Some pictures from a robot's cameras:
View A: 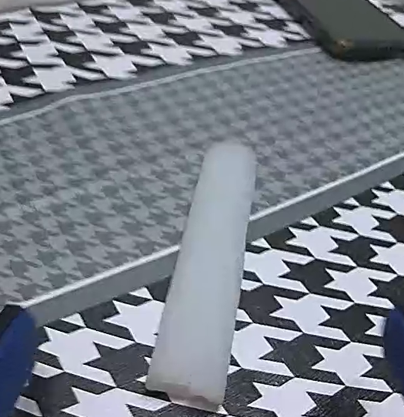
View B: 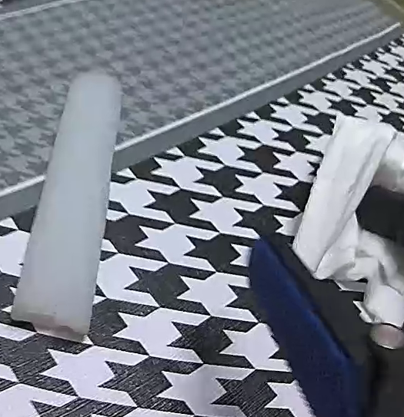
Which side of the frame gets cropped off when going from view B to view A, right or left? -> Right.
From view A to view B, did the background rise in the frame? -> Yes.
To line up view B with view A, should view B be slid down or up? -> Down.
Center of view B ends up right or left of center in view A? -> Right.
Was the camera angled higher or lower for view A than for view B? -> Higher.
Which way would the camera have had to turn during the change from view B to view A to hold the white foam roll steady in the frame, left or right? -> Right.
